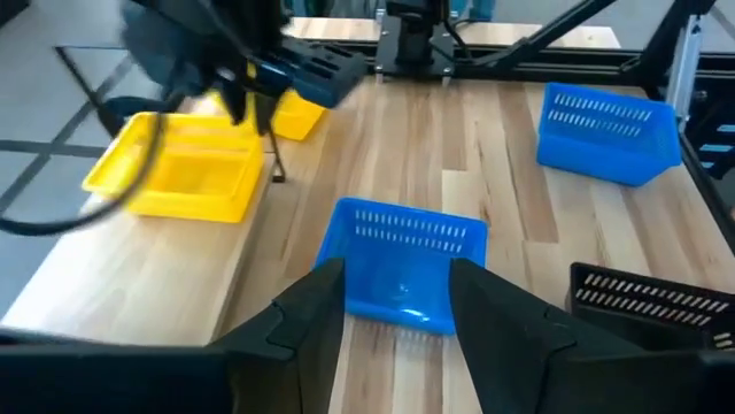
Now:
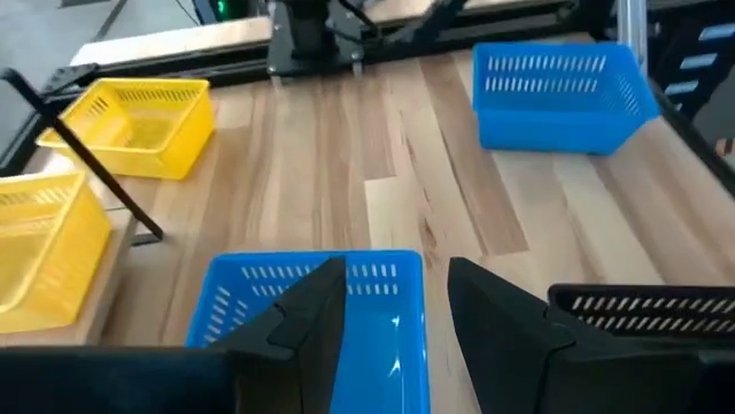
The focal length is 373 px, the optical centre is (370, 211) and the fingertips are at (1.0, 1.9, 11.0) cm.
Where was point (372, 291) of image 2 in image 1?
[442, 247]
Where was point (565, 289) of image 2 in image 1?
[583, 267]
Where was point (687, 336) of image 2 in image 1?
[670, 323]
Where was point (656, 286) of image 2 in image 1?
[653, 279]
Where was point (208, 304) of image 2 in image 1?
[334, 230]
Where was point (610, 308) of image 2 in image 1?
[613, 288]
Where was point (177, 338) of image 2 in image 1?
[298, 254]
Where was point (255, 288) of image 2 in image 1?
[358, 227]
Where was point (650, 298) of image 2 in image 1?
[648, 286]
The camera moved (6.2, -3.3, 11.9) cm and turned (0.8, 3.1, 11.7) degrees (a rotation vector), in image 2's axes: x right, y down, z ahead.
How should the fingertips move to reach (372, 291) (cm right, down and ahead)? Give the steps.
In image 1: (442, 247)
Lens distortion: small
With the camera's turn undone = (442, 247) rotated by (-0.8, -3.1, -11.7) degrees = (428, 239)
Parallax in x = 428 - 372 = 56 px
Pixels from centre = 428 - 370 = 58 px
Depth = (focal length * move right - pixels from centre * move ahead) / parallax = (373 * 6.2 - 58 * 11.9) / 56 = (2312.6 - 690.2) / 56 = 1622.4 / 56 = 29.0 cm
Right of the camera = (x - centre x) * depth / focal length = (372 - 370) * 29.0 / 373 = 0.2 cm
Down from the camera = (y - centre y) * depth / focal length = (291 - 211) * 29.0 / 373 = 6.2 cm
Offset = (right, down, depth) - fingertips = (0.2, 6.2, 29.0) - (1.0, 1.9, 11.0) = (-0.8, 4.3, 18.0) cm
Between the fingers? no
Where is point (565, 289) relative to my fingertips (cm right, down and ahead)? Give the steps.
In image 1: (583, 267)
Lens distortion: small
With the camera's turn undone = (583, 267) rotated by (-0.8, -3.1, -11.7) degrees = (565, 229)
Parallax in y = 229 - 289 = -60 px
Pixels from centre = 229 - 211 = 18 px
Depth = (focal length * move down - pixels from centre * move ahead) / parallax = (373 * (-3.3) - 18 * 11.9) / (-60) = (-1230.9 - 214.2) / (-60) = -1445.1 / (-60) = 24.1 cm
Right of the camera ~ 12.8 cm
Down from the camera ~ 5.1 cm
Offset = (right, down, depth) - fingertips = (12.8, 5.1, 24.1) - (1.0, 1.9, 11.0) = (11.8, 3.2, 13.1) cm
Between the fingers? no
